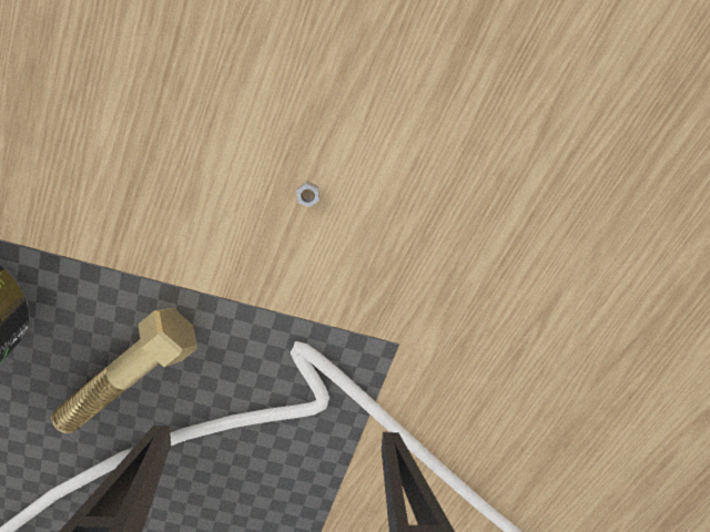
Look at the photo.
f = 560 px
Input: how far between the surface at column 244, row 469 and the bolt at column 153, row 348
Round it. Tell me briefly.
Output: Best guess: 4in.
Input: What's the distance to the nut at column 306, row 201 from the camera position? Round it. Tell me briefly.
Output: Around 10in.
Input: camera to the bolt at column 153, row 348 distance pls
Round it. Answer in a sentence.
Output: That's 10in.
